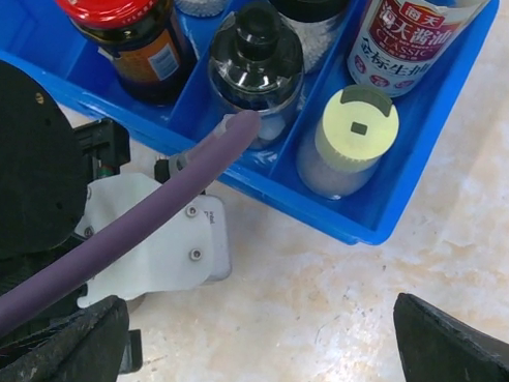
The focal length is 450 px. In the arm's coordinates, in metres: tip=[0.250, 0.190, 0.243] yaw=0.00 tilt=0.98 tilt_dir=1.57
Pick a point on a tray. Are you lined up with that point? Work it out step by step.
Tray: at (8, 25)
Going straight down, the gripper lands at: (263, 295)
Gap right in the image ≈ -0.207 m
Gap up in the image ≈ 0.214 m
Image right, in the arm's axes = (cos(yaw), sin(yaw)) = (cos(0.00), sin(0.00)) = (1.000, 0.000)
Image up, in the arm's axes = (-sin(yaw), cos(yaw)) = (0.000, 1.000)
Move = gap right × image right + gap up × image up = -0.207 × (1.000, 0.000) + 0.214 × (0.000, 1.000) = (-0.207, 0.214) m
Goal = tip + move = (0.250, 0.190) + (-0.207, 0.214) = (0.043, 0.404) m
Distance to move = √((-0.207)² + 0.214²) = 0.298 m
Lined up (within 0.02 m)? 0.298 ≥ 0.02, so no
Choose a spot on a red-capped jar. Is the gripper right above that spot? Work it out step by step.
Red-capped jar: at (124, 18)
Going straight down, the gripper lands at: (263, 295)
Gap right in the image ≈ -0.078 m
Gap up in the image ≈ 0.154 m
Image right, in the arm's axes = (cos(yaw), sin(yaw)) = (cos(0.00), sin(0.00)) = (1.000, 0.000)
Image up, in the arm's axes = (-sin(yaw), cos(yaw)) = (0.000, 1.000)
Move = gap right × image right + gap up × image up = -0.078 × (1.000, 0.000) + 0.154 × (0.000, 1.000) = (-0.078, 0.154) m
Goal = tip + move = (0.250, 0.190) + (-0.078, 0.154) = (0.172, 0.344) m
Distance to move = √((-0.078)² + 0.154²) = 0.173 m
Lined up (within 0.02 m)? 0.173 ≥ 0.02, so no
